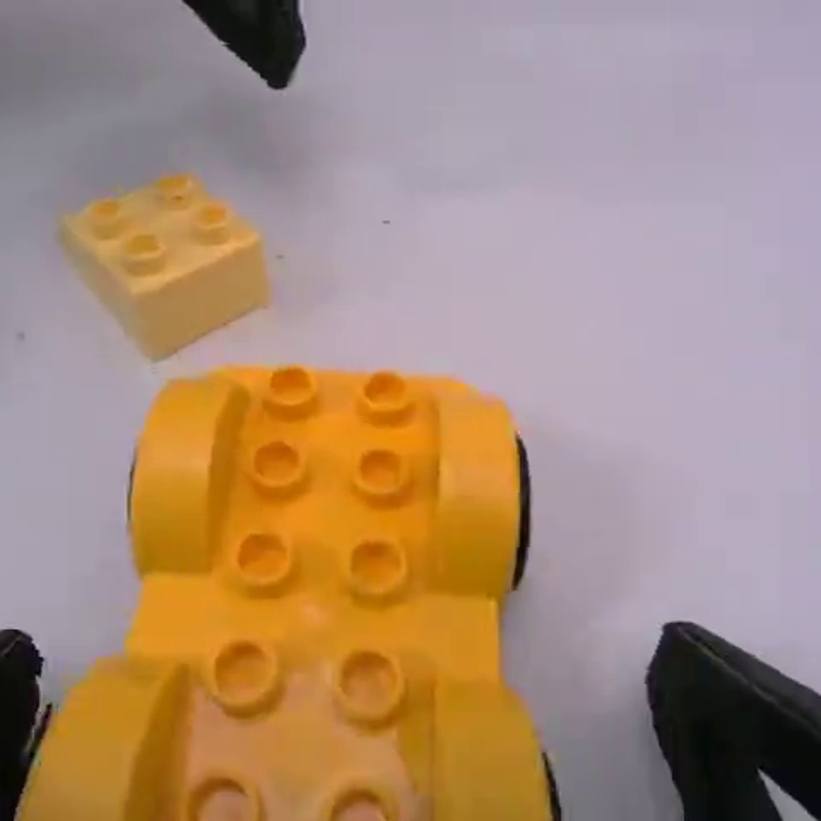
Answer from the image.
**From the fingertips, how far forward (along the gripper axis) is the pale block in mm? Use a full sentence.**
For the fingertips to be even with the pale block, the arm must advance 74 millimeters.

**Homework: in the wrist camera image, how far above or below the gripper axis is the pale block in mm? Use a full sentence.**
Viewed through the wrist-mounted camera, the pale block is displaced vertically from the gripper's boresight by 42 millimeters up.

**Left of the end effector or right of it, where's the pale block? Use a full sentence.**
From the hand's current position, the pale block is to the left.

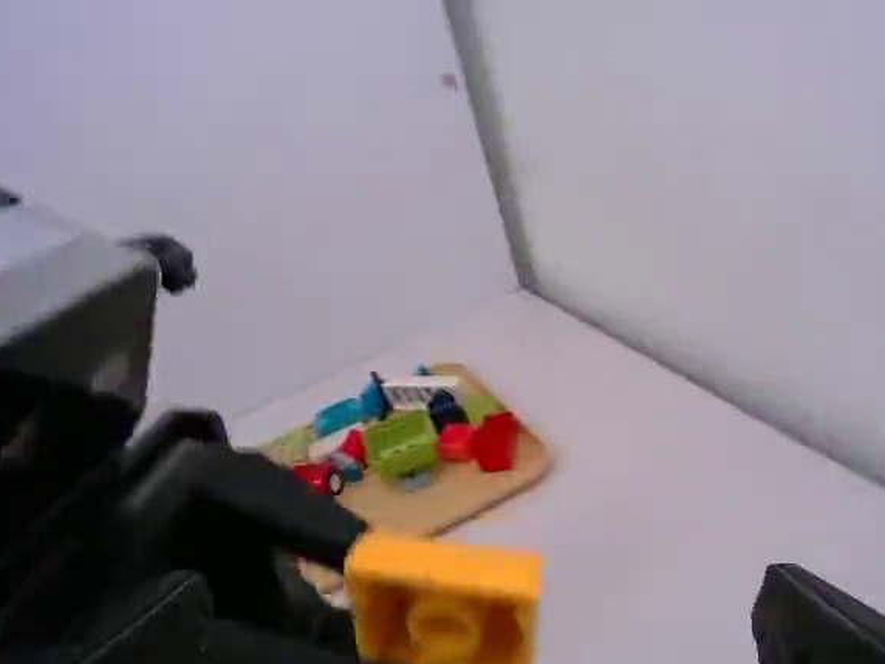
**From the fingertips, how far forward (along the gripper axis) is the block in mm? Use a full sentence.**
For the fingertips to be even with the block, the arm must advance 7 millimeters.

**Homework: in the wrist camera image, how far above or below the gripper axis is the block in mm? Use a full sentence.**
Viewed through the wrist-mounted camera, the block is displaced vertically from the gripper's boresight by 12 millimeters down.

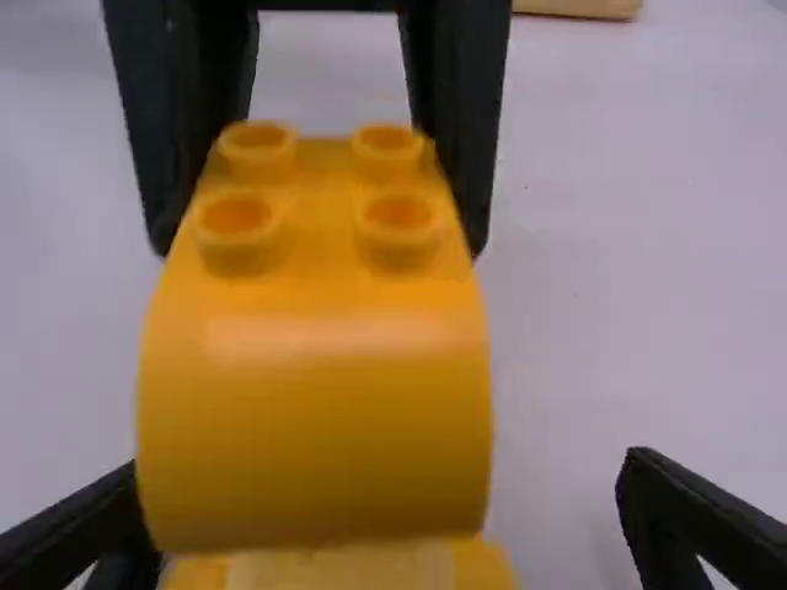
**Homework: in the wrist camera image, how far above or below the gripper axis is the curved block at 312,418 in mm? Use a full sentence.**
Viewed through the wrist-mounted camera, the curved block at 312,418 is displaced vertically from the gripper's boresight by 45 millimeters up.

